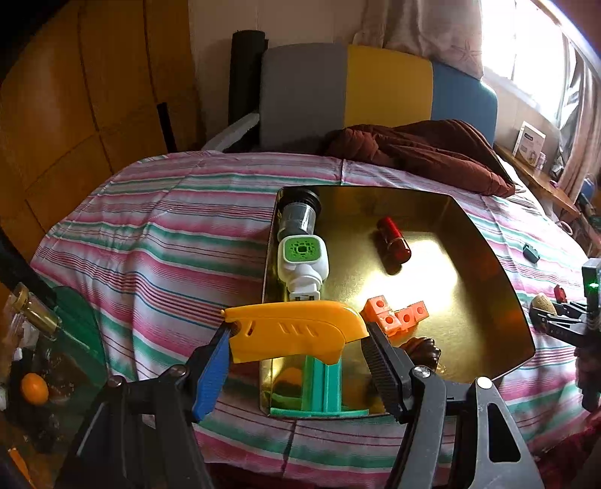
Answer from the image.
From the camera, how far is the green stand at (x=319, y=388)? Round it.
15cm
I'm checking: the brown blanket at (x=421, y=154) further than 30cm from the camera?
Yes
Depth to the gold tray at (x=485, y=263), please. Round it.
23cm
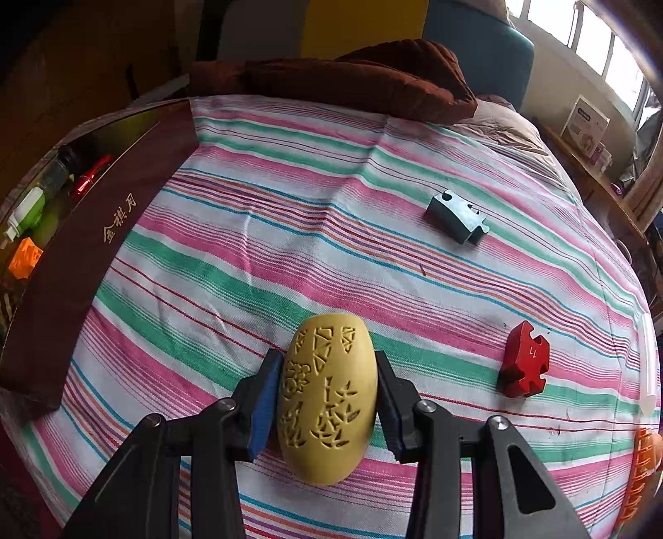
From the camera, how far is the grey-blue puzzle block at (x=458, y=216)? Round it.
17cm
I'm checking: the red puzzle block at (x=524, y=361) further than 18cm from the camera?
No
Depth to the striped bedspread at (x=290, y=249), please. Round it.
15cm
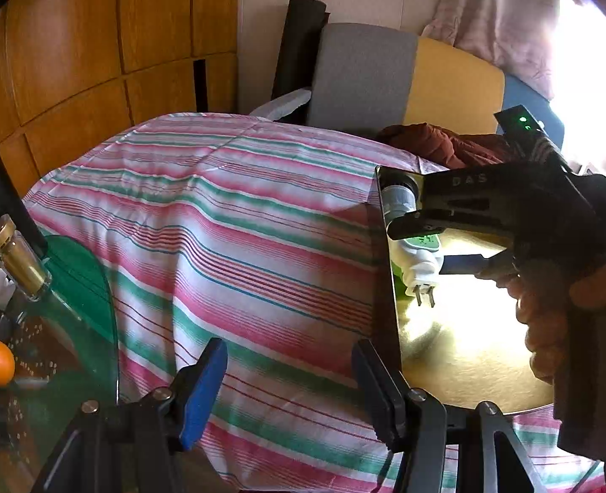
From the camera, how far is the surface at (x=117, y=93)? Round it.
56cm
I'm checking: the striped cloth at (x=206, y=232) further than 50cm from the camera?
No
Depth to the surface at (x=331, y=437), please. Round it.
14cm
